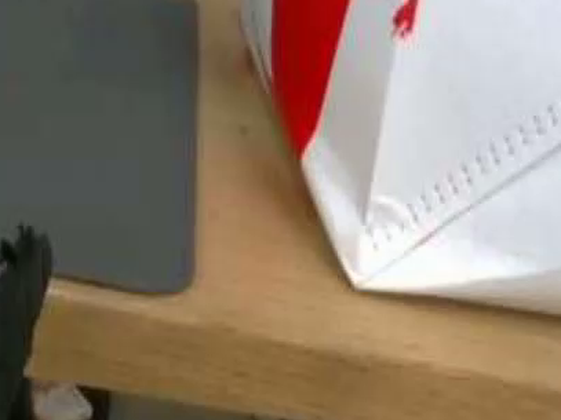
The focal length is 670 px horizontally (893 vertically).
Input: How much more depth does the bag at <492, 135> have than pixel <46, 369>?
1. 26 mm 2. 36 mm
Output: 2
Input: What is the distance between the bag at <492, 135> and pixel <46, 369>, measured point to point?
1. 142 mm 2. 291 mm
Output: 1
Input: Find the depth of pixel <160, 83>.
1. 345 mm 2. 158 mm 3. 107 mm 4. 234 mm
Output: 1
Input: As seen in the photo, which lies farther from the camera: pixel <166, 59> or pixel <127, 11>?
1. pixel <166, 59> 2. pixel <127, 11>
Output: 2
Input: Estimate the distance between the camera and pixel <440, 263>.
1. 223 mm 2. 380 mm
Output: 1
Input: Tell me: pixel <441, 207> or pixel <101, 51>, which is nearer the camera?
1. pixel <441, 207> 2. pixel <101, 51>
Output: 1
